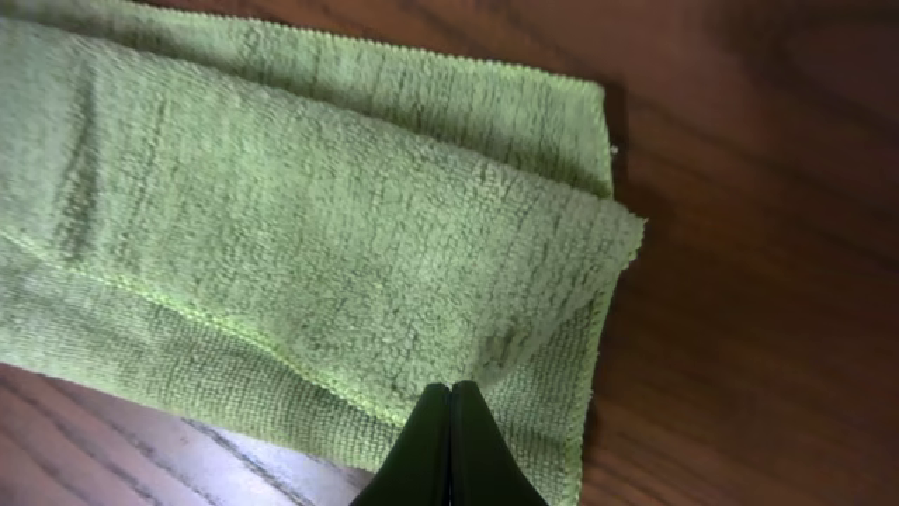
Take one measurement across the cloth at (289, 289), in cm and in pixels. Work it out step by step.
Physical span ≈ 12.8 cm
Edge pixels: (262, 438), (335, 37)
Span in pixels = √((335 - 262)² + (438 - 37)²) = 408 px
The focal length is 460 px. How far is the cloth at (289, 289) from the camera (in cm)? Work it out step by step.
Distance from the camera = focal length × physical span / span in pixels = 460 × 12.8 / 408 = 14.4 cm
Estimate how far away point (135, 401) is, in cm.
14.3
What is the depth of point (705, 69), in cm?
13.6
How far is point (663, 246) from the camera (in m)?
0.135
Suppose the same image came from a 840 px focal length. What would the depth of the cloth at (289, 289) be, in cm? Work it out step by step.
Distance from the camera = focal length × physical span / span in pixels = 840 × 12.8 / 408 = 26.4 cm
